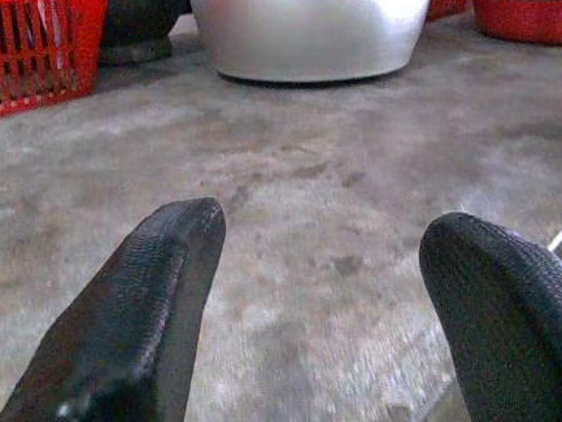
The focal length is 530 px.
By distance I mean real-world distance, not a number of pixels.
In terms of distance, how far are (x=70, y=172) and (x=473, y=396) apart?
0.243 meters

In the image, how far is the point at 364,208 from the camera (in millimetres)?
230

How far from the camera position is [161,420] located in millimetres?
64

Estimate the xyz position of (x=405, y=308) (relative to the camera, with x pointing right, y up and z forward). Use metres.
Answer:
(0.040, -0.031, 0.172)

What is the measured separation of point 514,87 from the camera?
1.310ft

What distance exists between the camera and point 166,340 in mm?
63

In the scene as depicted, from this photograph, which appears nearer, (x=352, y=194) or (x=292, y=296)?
(x=292, y=296)

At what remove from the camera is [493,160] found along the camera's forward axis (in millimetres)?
273

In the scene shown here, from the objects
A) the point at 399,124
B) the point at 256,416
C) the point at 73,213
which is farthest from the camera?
the point at 399,124

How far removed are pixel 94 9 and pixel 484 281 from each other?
0.412 metres

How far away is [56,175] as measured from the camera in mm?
271

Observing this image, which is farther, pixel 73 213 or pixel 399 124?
pixel 399 124

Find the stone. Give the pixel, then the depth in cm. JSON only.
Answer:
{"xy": [297, 213], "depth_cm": 22.6}

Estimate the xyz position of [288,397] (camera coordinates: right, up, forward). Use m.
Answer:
(0.002, -0.050, 0.144)

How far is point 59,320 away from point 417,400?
0.105m

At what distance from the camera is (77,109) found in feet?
1.244

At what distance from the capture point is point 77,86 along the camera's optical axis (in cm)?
41.7

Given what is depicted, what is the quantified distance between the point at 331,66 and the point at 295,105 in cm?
6.4
